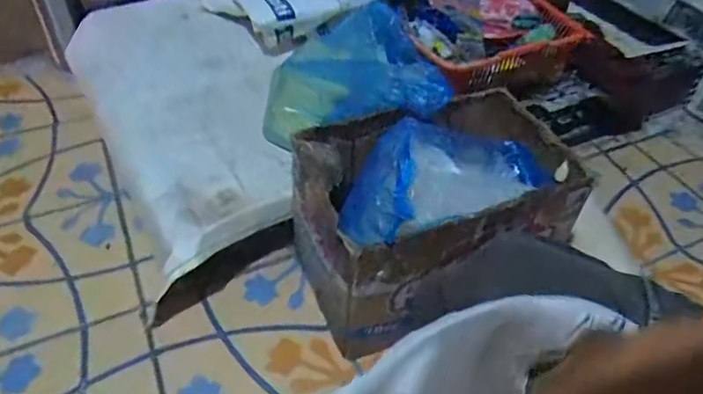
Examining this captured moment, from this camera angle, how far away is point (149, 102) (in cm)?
98.9

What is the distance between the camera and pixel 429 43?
0.883 m

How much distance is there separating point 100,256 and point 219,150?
0.828ft

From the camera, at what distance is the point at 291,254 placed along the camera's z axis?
86.5 centimetres

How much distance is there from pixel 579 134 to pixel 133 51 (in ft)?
3.025

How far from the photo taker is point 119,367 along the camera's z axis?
0.704 meters

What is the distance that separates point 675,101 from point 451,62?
0.642m

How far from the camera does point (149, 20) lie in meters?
1.125

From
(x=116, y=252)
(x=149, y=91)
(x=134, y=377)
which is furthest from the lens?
(x=149, y=91)

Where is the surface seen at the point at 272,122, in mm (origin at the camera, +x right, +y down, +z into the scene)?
(-130, -123, 870)

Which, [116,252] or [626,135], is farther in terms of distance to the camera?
[626,135]

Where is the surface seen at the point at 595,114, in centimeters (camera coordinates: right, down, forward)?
(52.3, -17.7, 113.3)

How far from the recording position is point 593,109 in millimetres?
1120

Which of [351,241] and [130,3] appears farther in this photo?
[130,3]

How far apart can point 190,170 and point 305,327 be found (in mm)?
314

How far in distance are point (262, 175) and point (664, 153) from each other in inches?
33.64

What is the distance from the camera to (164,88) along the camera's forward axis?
1.010 meters

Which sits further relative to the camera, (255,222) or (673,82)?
(673,82)

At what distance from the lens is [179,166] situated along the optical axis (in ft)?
2.824

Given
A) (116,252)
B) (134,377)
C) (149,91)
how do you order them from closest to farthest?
(134,377), (116,252), (149,91)

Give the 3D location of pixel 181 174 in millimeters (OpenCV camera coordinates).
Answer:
(-274, -36, 847)

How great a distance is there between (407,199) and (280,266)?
30.8cm

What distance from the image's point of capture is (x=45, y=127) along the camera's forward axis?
100.9cm
